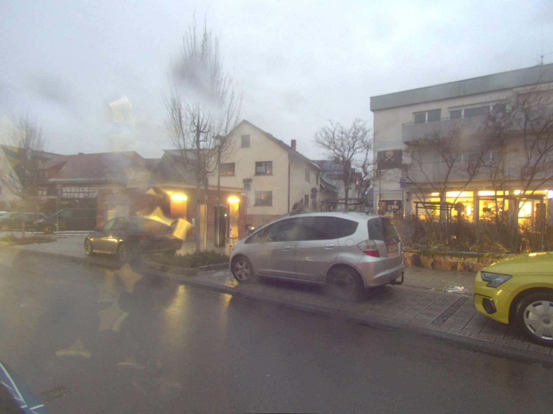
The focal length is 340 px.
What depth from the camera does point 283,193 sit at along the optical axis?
30.4 meters

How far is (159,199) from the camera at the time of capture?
17.1 meters

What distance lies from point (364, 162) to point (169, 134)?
6955 mm

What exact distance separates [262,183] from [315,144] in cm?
1964

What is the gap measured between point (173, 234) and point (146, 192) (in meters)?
7.64

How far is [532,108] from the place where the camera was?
7927 mm

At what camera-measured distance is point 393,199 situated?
2587 centimetres

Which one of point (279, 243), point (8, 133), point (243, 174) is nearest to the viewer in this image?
point (279, 243)

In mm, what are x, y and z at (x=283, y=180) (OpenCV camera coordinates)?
(651, -2267, 30462)

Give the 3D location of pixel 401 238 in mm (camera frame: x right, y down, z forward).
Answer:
(2266, 559, 6201)

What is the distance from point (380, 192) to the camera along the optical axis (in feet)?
87.0

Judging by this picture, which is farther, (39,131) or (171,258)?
(39,131)

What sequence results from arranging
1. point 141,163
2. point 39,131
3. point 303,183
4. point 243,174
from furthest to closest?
point 141,163
point 303,183
point 243,174
point 39,131

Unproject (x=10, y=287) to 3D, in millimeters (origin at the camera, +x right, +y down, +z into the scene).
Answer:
(-5441, 1614, 7155)

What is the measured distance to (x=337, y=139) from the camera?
11.1 m

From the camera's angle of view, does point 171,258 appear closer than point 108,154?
Yes

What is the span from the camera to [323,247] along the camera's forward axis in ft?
20.1

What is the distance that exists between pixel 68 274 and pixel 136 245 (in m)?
1.96

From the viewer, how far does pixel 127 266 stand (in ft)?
33.8

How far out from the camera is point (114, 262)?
11144 millimetres

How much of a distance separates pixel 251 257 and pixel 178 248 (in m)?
4.61

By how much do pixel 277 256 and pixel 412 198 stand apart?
68.6 ft
